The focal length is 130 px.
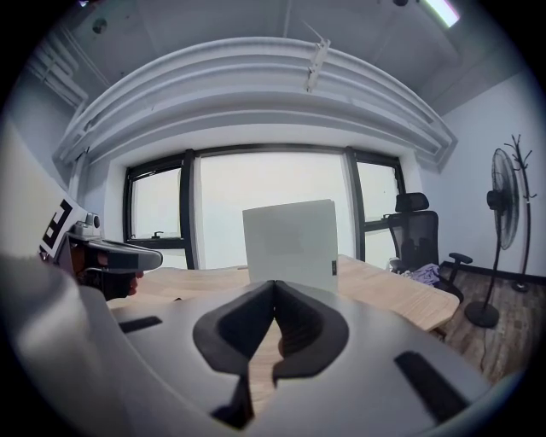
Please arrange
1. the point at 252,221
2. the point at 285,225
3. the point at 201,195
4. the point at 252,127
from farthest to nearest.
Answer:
the point at 201,195 → the point at 252,127 → the point at 252,221 → the point at 285,225

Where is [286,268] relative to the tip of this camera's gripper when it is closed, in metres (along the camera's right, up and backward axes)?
(0.033, -0.075, -0.206)

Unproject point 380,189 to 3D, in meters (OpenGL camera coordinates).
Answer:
(1.326, 0.352, -1.341)

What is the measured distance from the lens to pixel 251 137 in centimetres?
106.5

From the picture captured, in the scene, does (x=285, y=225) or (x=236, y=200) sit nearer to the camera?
(x=285, y=225)

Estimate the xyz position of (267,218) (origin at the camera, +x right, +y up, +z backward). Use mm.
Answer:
(-21, -1, -328)

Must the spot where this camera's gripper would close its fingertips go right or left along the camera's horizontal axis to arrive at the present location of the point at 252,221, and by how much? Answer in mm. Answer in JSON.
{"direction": "left", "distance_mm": 57}

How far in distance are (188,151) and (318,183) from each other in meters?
1.385

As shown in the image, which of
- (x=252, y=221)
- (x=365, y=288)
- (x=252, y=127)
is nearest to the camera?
(x=252, y=221)

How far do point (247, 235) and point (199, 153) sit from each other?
1259 millimetres

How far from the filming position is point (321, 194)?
1.281 metres

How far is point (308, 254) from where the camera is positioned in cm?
29.7

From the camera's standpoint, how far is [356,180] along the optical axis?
1.242 meters

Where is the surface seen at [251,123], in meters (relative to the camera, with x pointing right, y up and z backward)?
(-0.195, 0.752, -0.881)

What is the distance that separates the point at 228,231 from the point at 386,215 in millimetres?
1875

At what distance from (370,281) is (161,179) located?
6.180 ft

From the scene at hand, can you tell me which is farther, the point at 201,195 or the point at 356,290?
the point at 201,195

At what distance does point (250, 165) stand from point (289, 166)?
397mm

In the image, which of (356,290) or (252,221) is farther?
(356,290)

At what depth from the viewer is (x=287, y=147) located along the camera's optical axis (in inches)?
47.65

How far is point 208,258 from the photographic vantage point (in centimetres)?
113.9

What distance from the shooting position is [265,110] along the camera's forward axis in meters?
0.901

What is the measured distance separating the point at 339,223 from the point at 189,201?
1502mm

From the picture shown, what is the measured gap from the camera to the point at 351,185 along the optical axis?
1.279 meters

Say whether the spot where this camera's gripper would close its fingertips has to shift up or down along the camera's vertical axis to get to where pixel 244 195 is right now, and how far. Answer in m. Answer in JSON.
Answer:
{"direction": "up", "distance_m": 0.270}

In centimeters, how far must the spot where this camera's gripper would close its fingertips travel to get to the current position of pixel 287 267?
22.1

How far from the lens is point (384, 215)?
1336 millimetres
